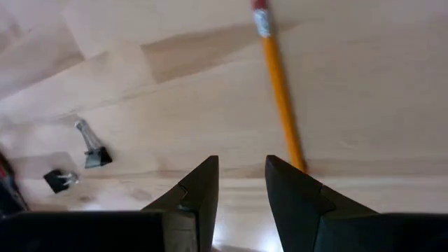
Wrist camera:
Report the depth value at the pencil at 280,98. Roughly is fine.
Approximately 15 cm
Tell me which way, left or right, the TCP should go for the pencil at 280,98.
Right
